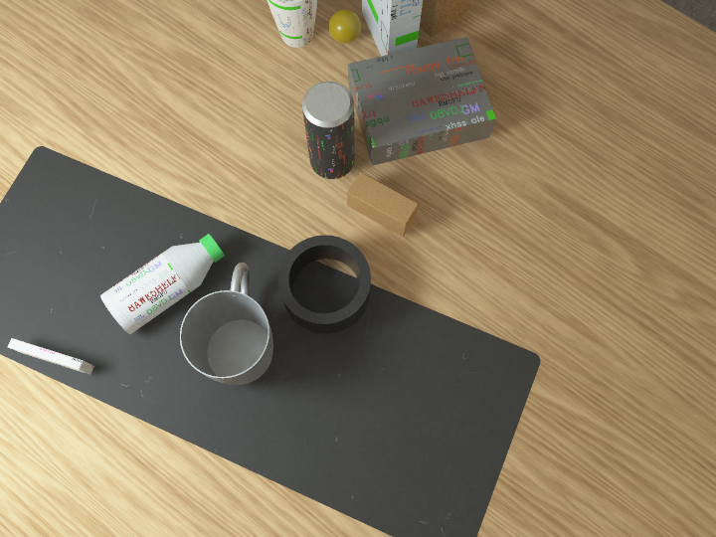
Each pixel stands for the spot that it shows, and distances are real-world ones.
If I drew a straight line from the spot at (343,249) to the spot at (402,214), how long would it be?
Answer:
8 cm.
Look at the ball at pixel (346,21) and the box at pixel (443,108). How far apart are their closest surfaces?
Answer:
5 cm.
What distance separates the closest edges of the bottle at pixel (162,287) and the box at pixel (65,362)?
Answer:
5 cm.
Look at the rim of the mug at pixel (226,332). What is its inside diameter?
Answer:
8 cm.
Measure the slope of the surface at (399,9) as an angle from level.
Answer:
90 degrees.
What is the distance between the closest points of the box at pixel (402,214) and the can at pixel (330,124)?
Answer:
2 cm.
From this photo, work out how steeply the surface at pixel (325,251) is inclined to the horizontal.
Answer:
90 degrees.
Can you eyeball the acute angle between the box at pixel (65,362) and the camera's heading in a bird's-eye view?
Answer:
73 degrees.
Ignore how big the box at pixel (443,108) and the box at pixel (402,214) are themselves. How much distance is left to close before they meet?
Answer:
3 cm.
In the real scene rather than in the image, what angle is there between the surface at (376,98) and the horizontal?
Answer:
0 degrees.
